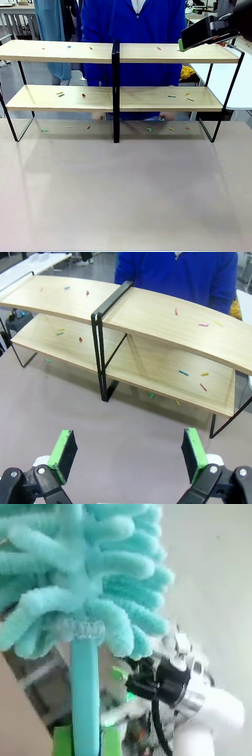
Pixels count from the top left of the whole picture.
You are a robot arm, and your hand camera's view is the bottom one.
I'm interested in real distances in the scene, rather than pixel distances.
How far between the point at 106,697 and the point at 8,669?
4.446 ft

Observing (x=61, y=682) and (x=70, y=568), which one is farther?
(x=61, y=682)

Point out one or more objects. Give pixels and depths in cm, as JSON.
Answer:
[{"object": "teal fluffy duster", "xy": [66, 528], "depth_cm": 10.4}]

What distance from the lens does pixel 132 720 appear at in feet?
7.29

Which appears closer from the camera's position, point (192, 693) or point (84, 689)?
point (84, 689)

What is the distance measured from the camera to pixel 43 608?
0.10 meters

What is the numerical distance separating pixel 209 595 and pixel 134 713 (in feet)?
5.79

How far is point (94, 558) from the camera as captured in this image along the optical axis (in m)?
0.11

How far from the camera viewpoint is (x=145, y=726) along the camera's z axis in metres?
2.72

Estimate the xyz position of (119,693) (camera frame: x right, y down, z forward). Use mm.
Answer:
(-42, 486, 2782)

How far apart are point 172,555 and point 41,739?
8.968 ft

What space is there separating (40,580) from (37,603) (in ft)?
0.04

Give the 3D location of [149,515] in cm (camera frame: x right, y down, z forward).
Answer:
(0.8, -3.8, 11.9)

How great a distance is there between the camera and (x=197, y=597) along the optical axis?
3.57 metres

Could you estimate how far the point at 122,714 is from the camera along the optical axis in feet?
7.19

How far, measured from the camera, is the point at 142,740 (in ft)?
8.48

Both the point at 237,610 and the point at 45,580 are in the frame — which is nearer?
the point at 45,580

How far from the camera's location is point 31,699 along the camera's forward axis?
310.9 cm
